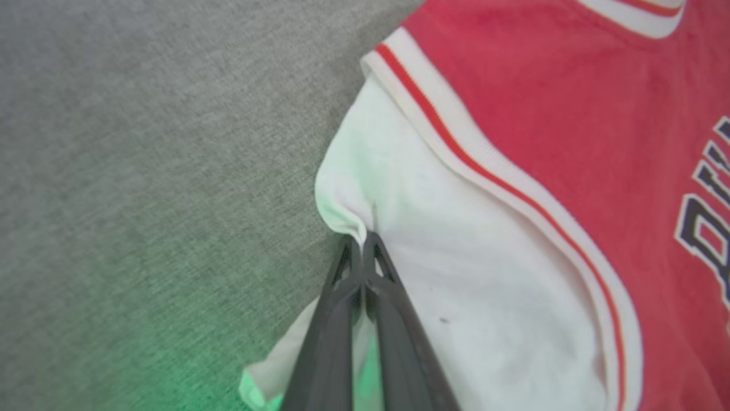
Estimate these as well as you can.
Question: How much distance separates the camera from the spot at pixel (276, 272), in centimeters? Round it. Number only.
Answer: 10

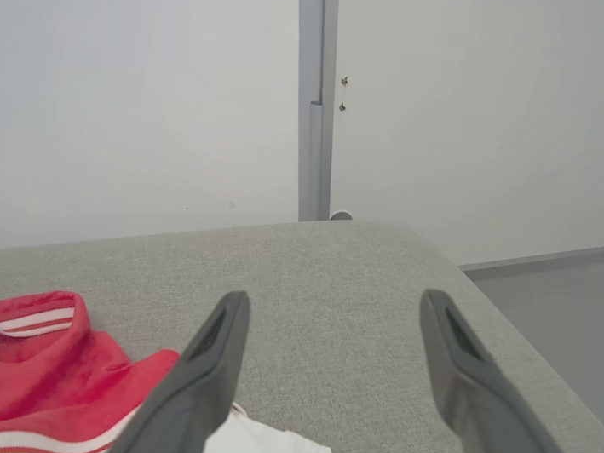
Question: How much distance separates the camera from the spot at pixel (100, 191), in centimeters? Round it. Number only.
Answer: 56

